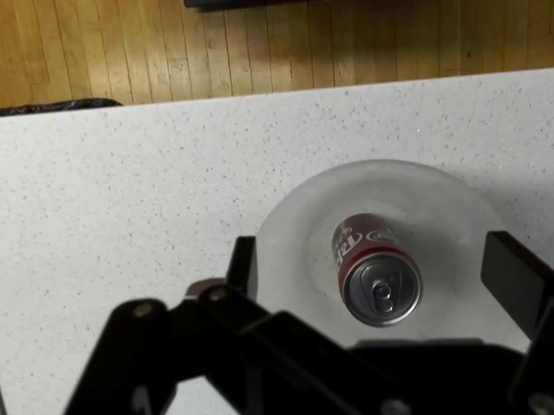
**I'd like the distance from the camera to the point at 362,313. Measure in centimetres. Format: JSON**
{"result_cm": 26.7}

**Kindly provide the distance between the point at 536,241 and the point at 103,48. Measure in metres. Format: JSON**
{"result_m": 1.187}

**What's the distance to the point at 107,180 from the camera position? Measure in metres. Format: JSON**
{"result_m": 0.389}

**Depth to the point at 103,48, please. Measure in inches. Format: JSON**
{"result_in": 46.8}

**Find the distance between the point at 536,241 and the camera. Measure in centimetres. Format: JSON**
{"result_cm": 37.3}

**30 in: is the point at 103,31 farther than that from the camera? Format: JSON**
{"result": true}

